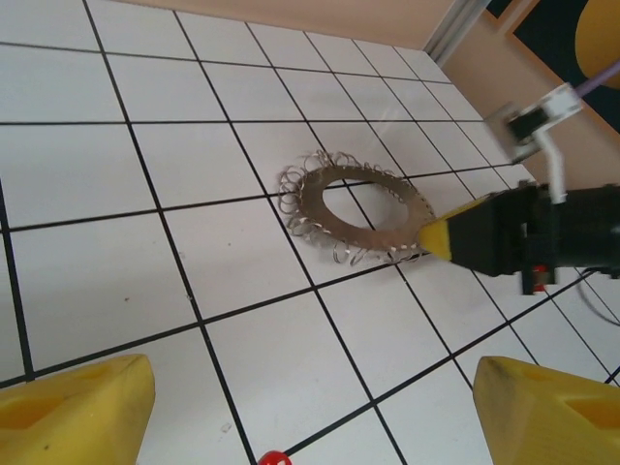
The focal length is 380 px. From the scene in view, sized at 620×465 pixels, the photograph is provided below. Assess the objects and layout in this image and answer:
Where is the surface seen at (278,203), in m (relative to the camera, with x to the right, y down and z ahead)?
(-0.028, -0.029, 0.363)

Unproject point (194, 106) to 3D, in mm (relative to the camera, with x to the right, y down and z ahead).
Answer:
(-117, -132, 392)

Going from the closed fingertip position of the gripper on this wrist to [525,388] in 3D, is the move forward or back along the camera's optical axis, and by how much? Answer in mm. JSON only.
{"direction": "back", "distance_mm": 20}

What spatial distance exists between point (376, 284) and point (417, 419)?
117 millimetres

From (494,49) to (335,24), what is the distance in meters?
0.316

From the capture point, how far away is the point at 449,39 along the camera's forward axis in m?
0.764

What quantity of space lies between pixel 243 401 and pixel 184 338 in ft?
0.188

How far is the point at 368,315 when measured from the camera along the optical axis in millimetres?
332

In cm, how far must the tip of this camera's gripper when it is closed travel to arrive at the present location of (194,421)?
17.5

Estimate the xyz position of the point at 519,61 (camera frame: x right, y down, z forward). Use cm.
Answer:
(38.0, -31.1, 68.1)

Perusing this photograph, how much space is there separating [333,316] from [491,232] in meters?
0.138

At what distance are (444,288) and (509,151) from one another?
16.1 cm

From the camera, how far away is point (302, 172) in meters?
0.401

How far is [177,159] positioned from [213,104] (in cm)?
9.6

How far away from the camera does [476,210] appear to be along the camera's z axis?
0.282 metres

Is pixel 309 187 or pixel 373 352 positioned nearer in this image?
pixel 373 352

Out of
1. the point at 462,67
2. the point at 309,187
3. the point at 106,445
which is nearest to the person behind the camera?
the point at 106,445

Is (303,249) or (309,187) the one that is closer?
(303,249)

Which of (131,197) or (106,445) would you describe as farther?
(131,197)

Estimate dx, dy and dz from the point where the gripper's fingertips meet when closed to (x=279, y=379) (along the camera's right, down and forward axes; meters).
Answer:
(-0.022, 0.067, 0.175)

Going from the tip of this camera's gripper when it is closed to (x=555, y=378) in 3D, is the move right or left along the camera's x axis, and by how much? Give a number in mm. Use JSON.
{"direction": "right", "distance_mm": 49}

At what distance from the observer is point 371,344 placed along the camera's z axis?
0.316 meters

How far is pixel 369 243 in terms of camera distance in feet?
1.186

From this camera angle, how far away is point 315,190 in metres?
0.389

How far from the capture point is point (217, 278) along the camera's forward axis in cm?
29.4

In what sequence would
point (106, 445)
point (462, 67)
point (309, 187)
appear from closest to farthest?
point (106, 445) → point (309, 187) → point (462, 67)

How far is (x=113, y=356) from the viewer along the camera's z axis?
0.771 ft
